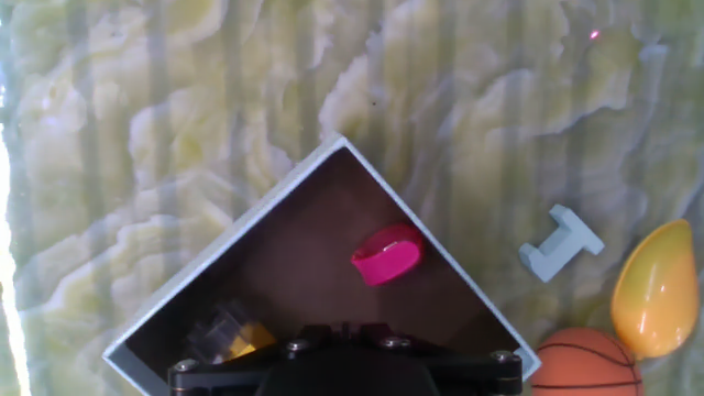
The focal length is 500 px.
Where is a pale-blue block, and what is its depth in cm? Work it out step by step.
Location: (573, 238)
Edge pixels: (534, 272), (584, 222)
Span in pixels = sqrt((584 - 534)^2 + (272 - 222)^2) = 71 px
Physical span: about 4.1 cm
Distance from the camera = focal length * physical span / span in pixels = 500 * 4.1 / 71 = 28.9 cm
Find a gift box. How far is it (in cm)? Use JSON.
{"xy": [275, 267], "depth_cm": 29.3}
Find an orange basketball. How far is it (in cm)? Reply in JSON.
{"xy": [587, 369], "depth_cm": 26.7}
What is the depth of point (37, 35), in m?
0.262
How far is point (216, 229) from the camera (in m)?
0.287
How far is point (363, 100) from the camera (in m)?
0.283
